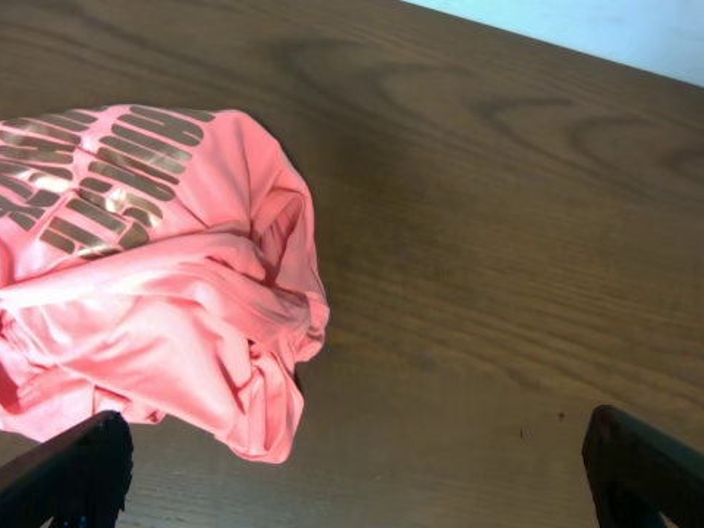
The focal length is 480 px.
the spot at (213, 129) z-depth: 34.3 cm.
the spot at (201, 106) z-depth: 39.8 cm.
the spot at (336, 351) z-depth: 36.0 cm.
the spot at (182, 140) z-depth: 33.6 cm.
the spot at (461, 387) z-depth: 36.9 cm.
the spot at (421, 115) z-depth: 43.6 cm.
